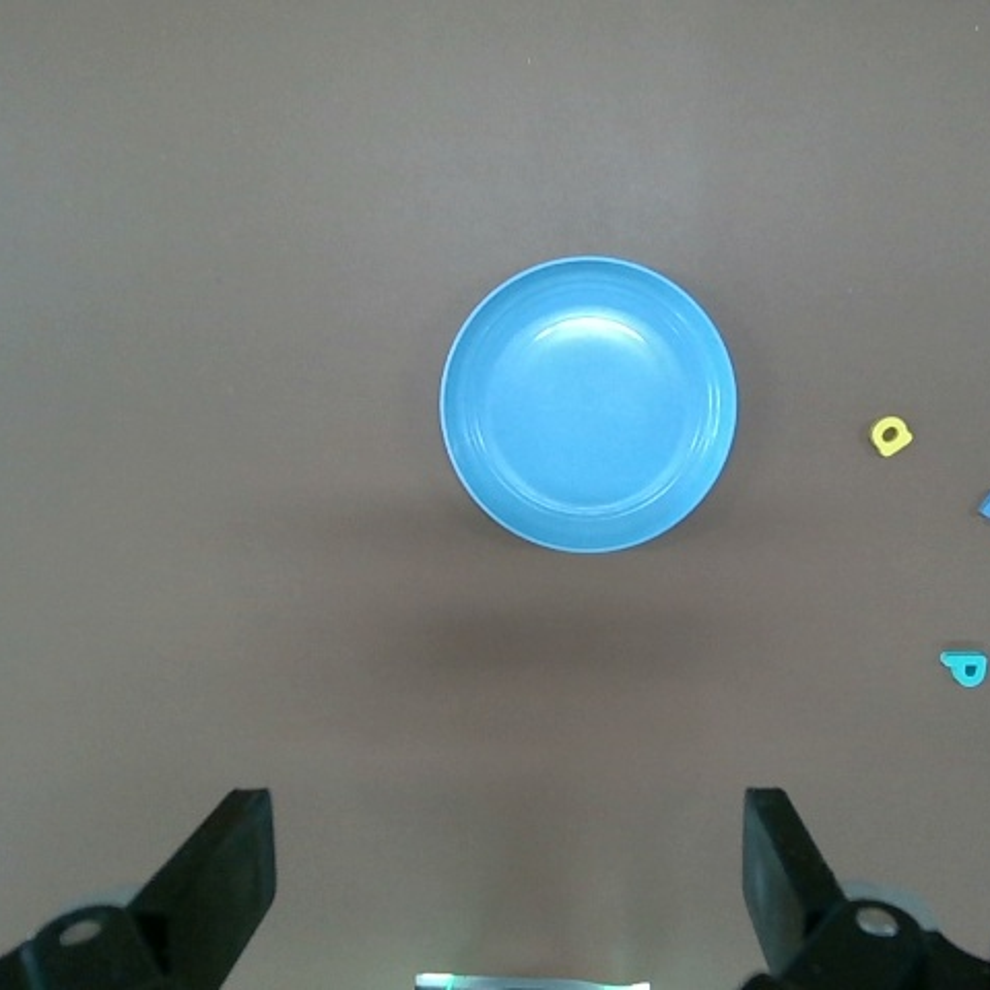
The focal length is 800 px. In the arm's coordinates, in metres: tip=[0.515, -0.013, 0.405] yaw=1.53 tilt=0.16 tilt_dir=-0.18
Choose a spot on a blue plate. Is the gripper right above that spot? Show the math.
Blue plate: pixel (588, 392)
Spot straight below the gripper: (559, 451)
Error right in the picture ~ 0.021 m
Error up in the picture ~ 0.040 m
Picture right, in the arm's axes = (cos(yaw), sin(yaw)) = (cos(1.53), sin(1.53)) = (0.041, 0.999)
Picture up, in the arm's axes = (-sin(yaw), cos(yaw)) = (-0.999, 0.041)
Move = error right * picture right + error up * picture up = 0.021 * (0.041, 0.999) + 0.040 * (-0.999, 0.041) = (-0.039, 0.023) m
New position = tip + move = (0.515, -0.013) + (-0.039, 0.023) = (0.476, 0.010) m
Distance to move = sqrt((-0.039)**2 + 0.023**2) = 0.045 m
Lined up (within 0.02 m)? 0.045 >= 0.02, so no
